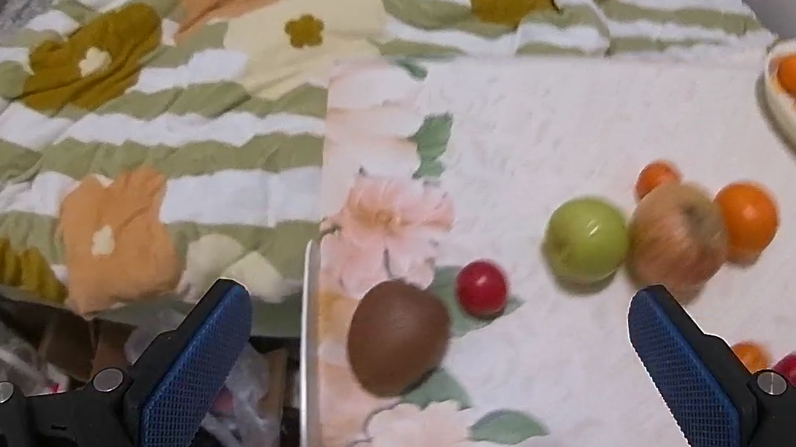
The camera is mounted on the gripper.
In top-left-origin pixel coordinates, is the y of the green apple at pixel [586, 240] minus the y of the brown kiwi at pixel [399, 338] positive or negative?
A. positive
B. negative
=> B. negative
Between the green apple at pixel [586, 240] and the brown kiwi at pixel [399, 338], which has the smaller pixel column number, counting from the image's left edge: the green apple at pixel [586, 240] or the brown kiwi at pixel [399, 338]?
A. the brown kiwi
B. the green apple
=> A. the brown kiwi
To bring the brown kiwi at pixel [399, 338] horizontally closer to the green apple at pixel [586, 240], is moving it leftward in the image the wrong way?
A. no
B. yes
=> B. yes
